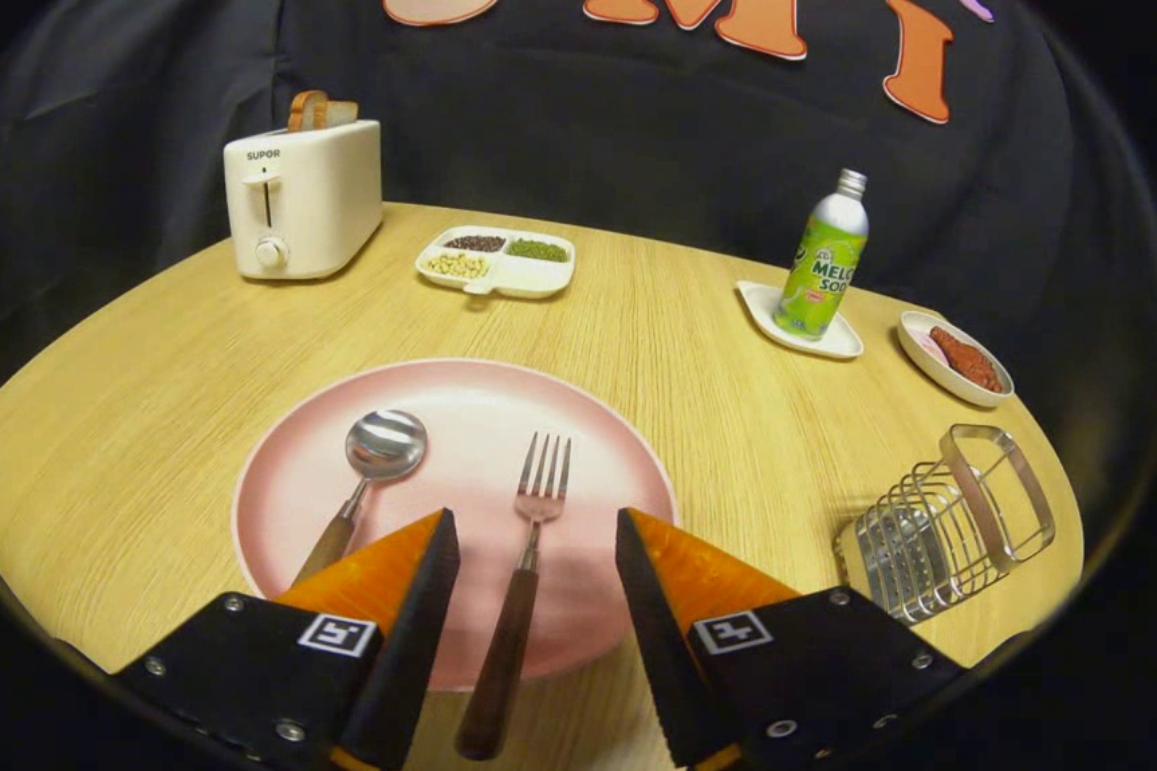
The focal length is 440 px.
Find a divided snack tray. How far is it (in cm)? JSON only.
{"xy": [518, 276], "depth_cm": 41.6}
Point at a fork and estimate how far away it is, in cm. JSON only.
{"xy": [535, 500], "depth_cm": 19.9}
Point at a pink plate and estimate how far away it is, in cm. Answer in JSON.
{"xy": [481, 404], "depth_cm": 25.7}
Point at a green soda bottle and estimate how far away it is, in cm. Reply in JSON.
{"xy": [833, 239], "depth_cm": 32.2}
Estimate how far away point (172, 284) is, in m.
0.364
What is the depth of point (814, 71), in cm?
44.5
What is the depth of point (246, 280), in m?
0.388
